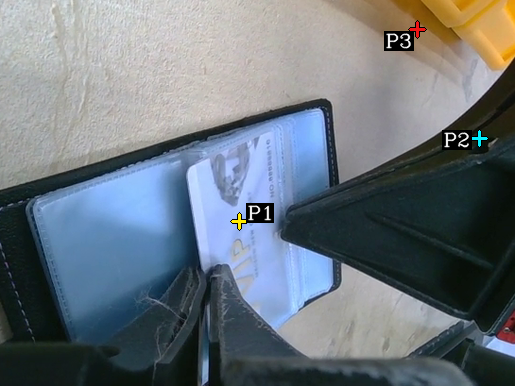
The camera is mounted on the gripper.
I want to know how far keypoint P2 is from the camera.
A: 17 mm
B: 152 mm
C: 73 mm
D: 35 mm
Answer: B
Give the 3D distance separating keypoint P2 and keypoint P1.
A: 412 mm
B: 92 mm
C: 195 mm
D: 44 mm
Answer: B
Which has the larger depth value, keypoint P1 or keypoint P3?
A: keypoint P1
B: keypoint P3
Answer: B
